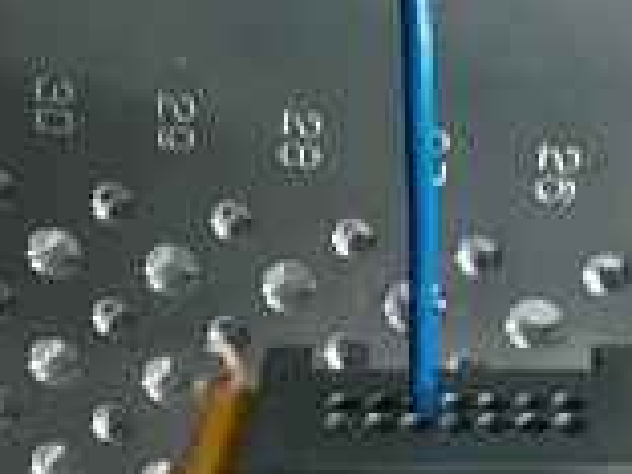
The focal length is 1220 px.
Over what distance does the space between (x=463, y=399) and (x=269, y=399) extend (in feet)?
0.062

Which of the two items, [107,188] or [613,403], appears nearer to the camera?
[613,403]

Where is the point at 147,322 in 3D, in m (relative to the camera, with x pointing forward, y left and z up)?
(0.206, 0.028, -0.014)

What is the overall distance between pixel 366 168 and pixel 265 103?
0.060 ft

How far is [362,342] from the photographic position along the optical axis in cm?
19.7

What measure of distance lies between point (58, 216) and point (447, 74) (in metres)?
0.069

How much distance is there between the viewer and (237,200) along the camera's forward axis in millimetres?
195

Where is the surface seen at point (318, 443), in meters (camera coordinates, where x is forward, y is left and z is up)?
(0.111, 0.000, -0.019)

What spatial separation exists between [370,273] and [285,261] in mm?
14

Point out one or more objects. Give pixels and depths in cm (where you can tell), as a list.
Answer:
- blue cable [411,38]
- dark grey block [463,451]: 10.8 cm

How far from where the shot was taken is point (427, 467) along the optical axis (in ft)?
0.351

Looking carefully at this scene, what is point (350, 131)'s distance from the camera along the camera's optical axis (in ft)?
0.610

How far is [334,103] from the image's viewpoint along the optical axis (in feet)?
0.608

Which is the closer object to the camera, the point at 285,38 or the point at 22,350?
the point at 285,38

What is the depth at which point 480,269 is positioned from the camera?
189 mm

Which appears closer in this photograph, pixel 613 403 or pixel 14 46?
pixel 613 403

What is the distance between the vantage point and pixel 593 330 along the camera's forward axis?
0.187 metres

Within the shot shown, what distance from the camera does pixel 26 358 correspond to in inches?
8.42
